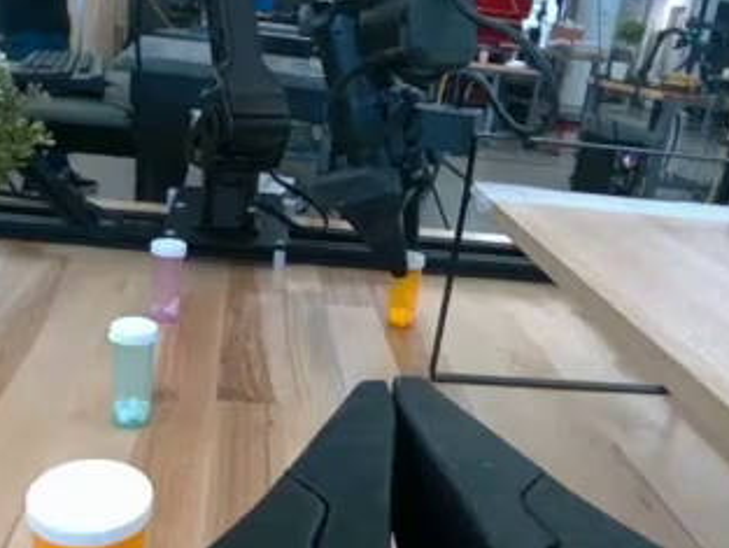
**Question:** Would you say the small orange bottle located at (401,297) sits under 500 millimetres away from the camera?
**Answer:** no

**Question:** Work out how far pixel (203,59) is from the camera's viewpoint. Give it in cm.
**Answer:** Maybe 109.2 centimetres.

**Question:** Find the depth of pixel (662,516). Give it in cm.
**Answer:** The camera is 43.2 centimetres from pixel (662,516).

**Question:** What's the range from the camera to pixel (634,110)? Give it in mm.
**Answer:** 4284 millimetres.

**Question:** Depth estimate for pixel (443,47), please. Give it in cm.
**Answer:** It's 52.6 centimetres away.

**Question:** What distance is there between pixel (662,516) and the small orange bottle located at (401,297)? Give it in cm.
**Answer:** About 27.5 centimetres, straight-line.

